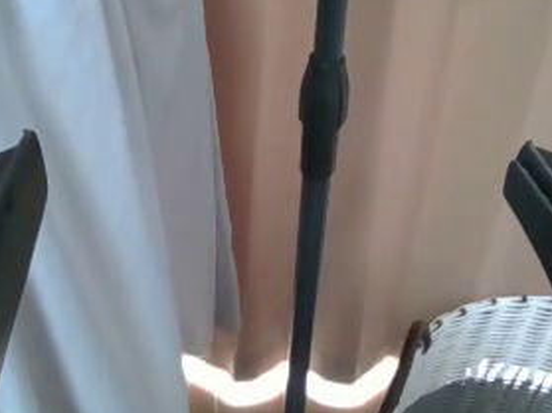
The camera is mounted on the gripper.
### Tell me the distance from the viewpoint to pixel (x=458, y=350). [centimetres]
Its depth is about 82.0cm.

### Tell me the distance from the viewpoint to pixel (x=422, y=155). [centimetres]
Its depth is about 89.1cm.

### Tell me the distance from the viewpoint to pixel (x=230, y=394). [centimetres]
Its depth is about 115.2cm.

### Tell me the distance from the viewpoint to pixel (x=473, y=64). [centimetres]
Its depth is about 80.2cm.

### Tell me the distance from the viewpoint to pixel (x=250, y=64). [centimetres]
Its depth is about 74.5cm.

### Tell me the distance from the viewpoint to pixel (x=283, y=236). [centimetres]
Its depth is about 95.9cm.

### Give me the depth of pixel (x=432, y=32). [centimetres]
It's 75.8cm away.

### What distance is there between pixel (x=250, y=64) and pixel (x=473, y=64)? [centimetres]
They're about 27.8cm apart.

